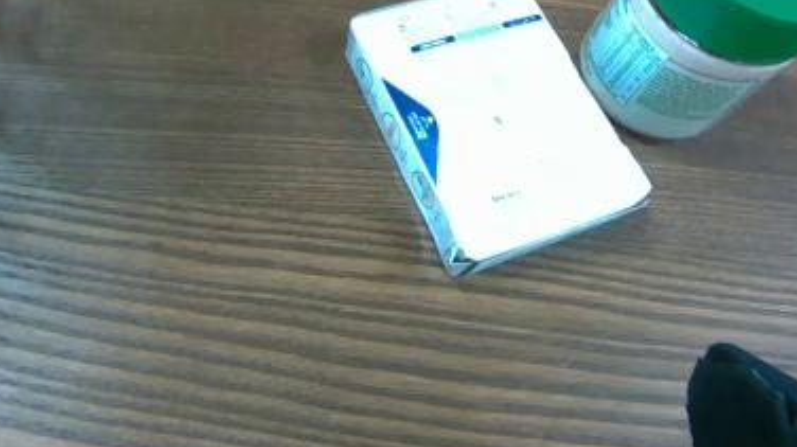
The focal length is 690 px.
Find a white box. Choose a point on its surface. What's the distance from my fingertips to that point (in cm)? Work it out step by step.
Where the fingertips would meet: at (333, 384), depth ~ 9.5 cm
White box: at (520, 170), depth ~ 25.3 cm
Ahead = object depth - fingertip depth = 25.3 - 9.5 = 15.8 cm
Right of the fingertips ~ 6.7 cm
Down from the fingertips ~ -2.3 cm
Straight-line distance = sqrt(ahead**2 + right**2 + down**2) = sqrt(15.8**2 + 6.7**2 + (-2.3)**2) = 17.3 cm
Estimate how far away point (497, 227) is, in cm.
24.2
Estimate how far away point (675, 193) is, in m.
0.283
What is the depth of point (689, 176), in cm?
28.7
